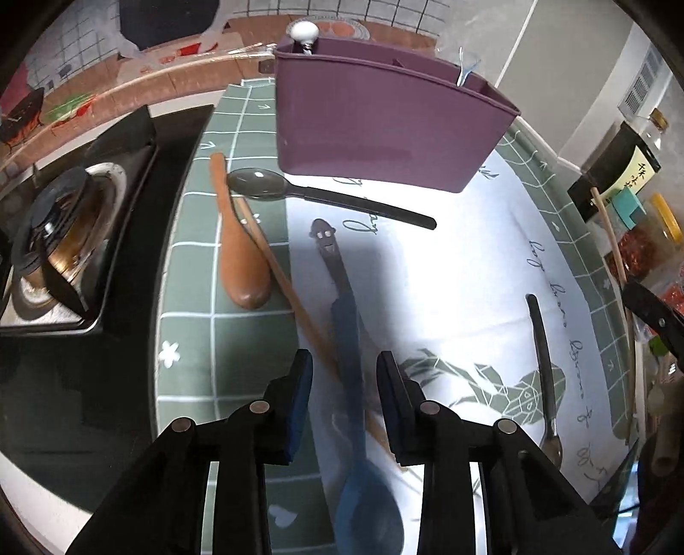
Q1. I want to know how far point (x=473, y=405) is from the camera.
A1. approximately 0.140 m

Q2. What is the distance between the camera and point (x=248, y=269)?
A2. approximately 0.152 m

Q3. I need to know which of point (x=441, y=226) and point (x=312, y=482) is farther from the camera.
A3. point (x=441, y=226)

